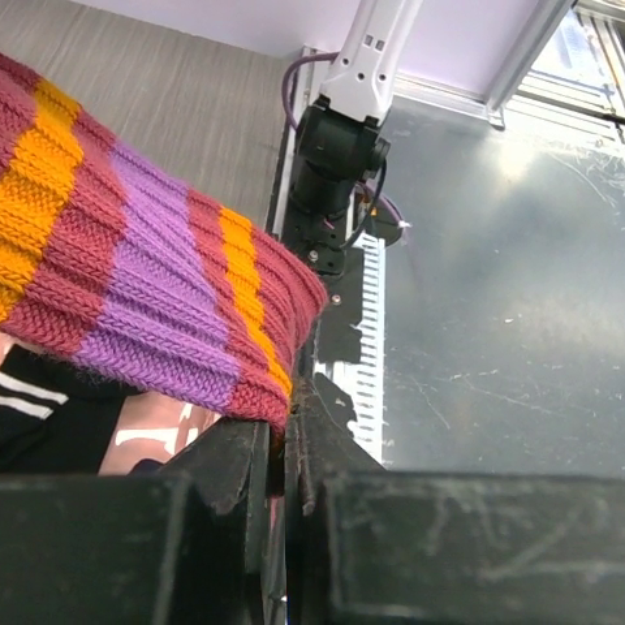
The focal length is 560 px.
What depth would a depth sensor at the camera report for the purple-maroon-orange striped knit sock? Tell me briefly. Depth: 99 mm.
How far do I need to slide sideways to line up with the purple-maroon-orange striped knit sock? Tell me briefly. I'd say 37 mm to the left.
